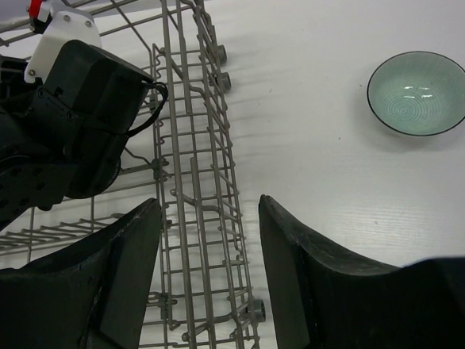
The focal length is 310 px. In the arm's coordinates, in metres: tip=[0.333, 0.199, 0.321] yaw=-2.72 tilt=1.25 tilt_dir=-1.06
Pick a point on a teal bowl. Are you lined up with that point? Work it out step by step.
Teal bowl: at (419, 90)
Spot straight below the gripper: (277, 253)
Offset right in the image ~ 0.201 m
Offset up in the image ~ 0.192 m
Image right, in the arm's axes = (cos(yaw), sin(yaw)) = (cos(-2.72), sin(-2.72)) = (-0.912, -0.409)
Image up, in the arm's axes = (-sin(yaw), cos(yaw)) = (0.409, -0.912)
Move = offset right * image right + offset up * image up = 0.201 * (-0.912, -0.409) + 0.192 * (0.409, -0.912) = (-0.105, -0.257) m
Goal = tip + move = (0.333, 0.199) + (-0.105, -0.257) = (0.228, -0.058) m
Length of the move = sqrt((-0.105)**2 + (-0.257)**2) = 0.278 m
Lined up (within 0.02 m)? 0.278 >= 0.02, so no
